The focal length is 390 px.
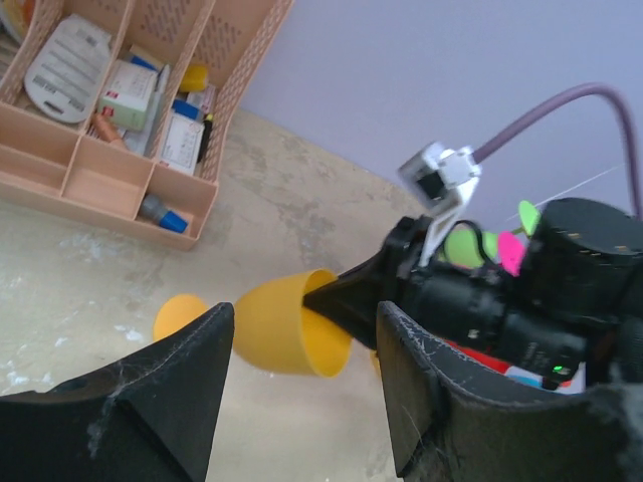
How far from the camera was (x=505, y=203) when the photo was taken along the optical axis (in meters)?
1.031

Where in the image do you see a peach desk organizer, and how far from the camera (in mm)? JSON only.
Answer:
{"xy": [100, 150], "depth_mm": 452}

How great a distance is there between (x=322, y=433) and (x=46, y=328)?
0.380m

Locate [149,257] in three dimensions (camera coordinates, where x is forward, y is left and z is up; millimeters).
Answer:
(515, 235, -17)

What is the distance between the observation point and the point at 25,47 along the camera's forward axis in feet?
1.450

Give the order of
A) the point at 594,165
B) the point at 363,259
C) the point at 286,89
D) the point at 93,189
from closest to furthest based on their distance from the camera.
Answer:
the point at 93,189 < the point at 286,89 < the point at 363,259 < the point at 594,165

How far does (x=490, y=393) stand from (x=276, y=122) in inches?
29.90

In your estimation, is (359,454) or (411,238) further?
(359,454)

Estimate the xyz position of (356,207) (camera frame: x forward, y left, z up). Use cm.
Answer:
(81.9, -6.2, 7.8)

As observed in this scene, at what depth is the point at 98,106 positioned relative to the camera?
49.2 cm

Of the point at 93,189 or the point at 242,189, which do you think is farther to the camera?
the point at 242,189

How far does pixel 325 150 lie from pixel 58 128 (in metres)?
0.506

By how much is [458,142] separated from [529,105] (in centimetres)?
14.7

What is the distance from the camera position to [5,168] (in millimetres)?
430

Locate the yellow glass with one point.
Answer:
[291,324]

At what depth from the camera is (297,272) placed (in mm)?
658

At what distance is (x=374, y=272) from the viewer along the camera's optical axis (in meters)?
0.289

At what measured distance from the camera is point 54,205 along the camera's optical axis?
447 mm

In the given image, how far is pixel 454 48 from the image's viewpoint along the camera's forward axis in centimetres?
64.2
